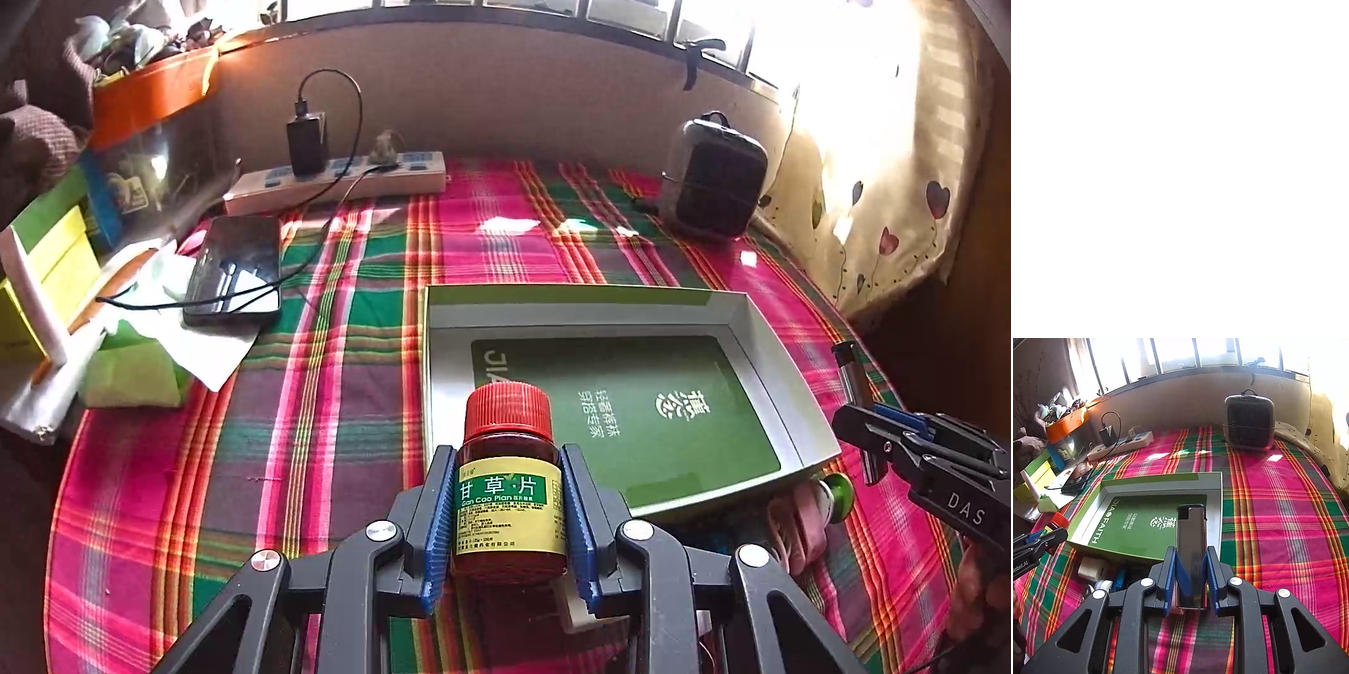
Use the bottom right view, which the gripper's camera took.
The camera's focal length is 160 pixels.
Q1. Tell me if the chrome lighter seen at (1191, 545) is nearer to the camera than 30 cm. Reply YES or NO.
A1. YES.

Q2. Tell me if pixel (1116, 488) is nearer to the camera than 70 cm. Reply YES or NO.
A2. YES.

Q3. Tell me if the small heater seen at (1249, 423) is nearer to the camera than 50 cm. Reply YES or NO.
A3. YES.

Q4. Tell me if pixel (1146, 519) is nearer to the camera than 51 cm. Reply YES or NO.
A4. YES.

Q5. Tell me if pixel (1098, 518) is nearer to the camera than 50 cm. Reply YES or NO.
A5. YES.

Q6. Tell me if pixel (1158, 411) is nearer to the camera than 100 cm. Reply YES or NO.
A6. YES.

